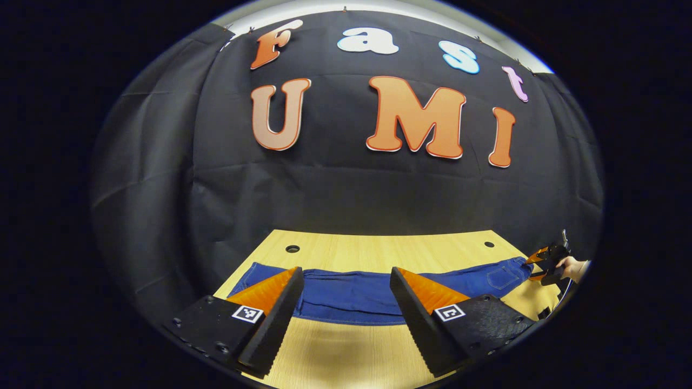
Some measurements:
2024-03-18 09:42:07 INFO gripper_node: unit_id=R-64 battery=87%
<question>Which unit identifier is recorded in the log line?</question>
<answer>R-64</answer>
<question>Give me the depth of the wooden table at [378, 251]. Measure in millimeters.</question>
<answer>It's 348mm away.</answer>
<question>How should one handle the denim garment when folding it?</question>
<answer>Grip the fabric firmly and fold it smoothly.</answer>
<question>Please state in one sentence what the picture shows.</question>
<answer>The picture shows a wide-angle view of a gripper above a wooden table on which a blue denim garment is laid out, before a dark backdrop with decorative letters.</answer>
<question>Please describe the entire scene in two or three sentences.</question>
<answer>A blue denim garment lies across a light wooden table, with the black and orange jaws of a gripper in the foreground. At the right, a hand is beside another black and orange device at the end of the garment. Behind the table hangs a dark cloth bearing large decorative letters that read "Fast UMI".</answer>
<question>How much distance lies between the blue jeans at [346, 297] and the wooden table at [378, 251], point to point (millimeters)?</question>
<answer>Just about 155mm.</answer>
